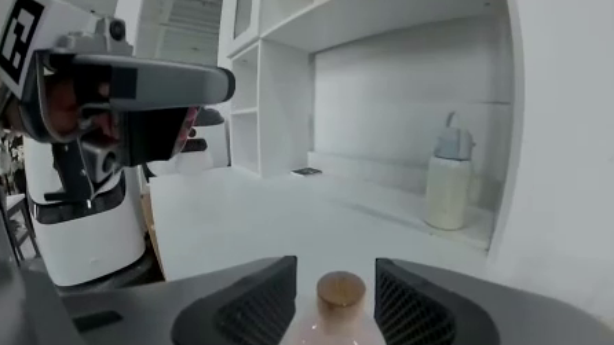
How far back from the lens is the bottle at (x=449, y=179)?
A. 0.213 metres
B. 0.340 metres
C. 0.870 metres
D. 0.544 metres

B

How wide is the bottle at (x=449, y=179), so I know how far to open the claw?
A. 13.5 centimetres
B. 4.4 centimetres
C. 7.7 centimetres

C

